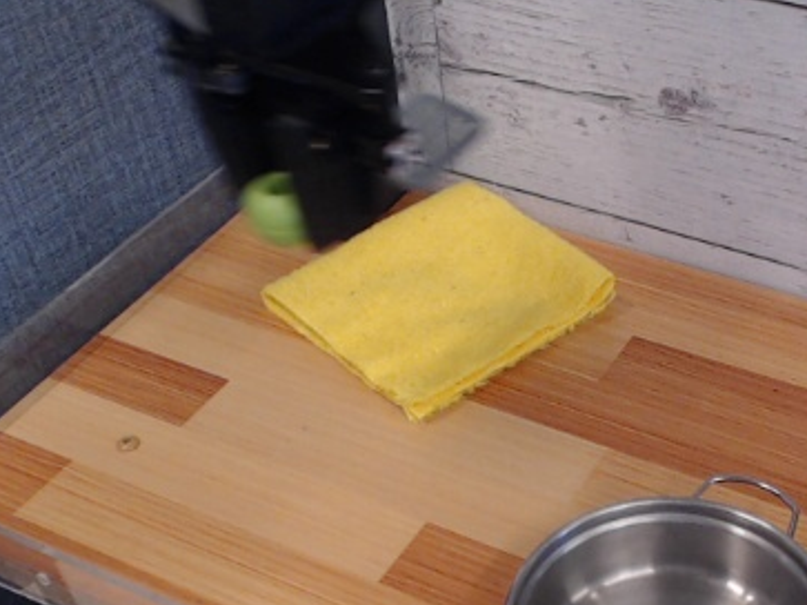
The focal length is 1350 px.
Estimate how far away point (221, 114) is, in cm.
40.5
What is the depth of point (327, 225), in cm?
40.7
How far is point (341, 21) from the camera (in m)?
0.386
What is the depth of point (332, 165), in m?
0.389
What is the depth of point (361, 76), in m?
0.367
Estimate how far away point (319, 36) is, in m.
0.382
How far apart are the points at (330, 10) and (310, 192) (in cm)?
5.2
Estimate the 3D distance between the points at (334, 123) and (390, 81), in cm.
2.7
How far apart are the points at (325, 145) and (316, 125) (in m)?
0.007
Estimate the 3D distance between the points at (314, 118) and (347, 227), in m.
0.046
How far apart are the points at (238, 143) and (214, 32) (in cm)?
4.1
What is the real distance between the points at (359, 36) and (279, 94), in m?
0.033
